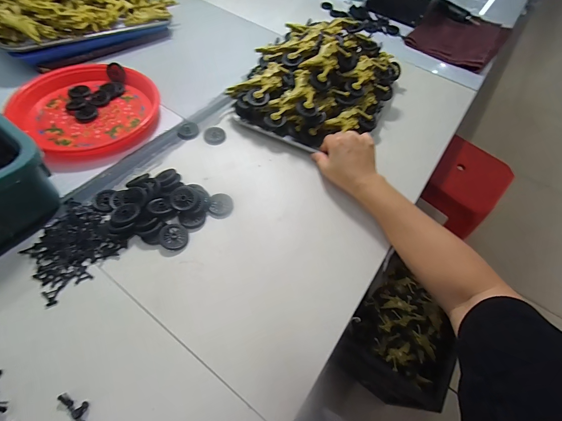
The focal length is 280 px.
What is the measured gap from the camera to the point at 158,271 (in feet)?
1.20

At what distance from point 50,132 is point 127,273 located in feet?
1.05

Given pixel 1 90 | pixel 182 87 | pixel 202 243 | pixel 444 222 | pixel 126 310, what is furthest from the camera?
pixel 444 222

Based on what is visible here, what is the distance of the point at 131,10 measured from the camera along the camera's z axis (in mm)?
659

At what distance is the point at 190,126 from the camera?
51.9 centimetres

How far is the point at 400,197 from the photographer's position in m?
0.39

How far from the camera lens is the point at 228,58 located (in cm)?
81.8

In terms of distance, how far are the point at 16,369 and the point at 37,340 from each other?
0.093ft

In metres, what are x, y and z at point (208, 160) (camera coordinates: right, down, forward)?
(-0.123, -0.085, 0.478)

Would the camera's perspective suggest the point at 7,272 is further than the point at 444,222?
No

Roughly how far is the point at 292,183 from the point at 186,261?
0.21 m

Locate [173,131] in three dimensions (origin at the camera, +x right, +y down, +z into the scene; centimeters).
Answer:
(-19.6, -14.4, 51.0)

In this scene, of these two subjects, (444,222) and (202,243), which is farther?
(444,222)

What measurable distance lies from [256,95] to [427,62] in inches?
21.69

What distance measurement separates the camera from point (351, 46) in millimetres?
586

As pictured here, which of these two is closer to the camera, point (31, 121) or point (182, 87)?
point (31, 121)

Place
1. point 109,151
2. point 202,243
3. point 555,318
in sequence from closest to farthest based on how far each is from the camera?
point 202,243, point 109,151, point 555,318

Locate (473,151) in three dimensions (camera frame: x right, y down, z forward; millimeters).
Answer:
(686, -212, 1001)

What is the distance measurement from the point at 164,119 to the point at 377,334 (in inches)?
31.73

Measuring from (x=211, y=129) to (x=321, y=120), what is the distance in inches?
7.94

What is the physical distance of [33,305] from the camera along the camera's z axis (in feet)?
1.06

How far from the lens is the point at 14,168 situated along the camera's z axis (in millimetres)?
322

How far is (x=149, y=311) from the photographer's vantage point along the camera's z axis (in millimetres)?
335
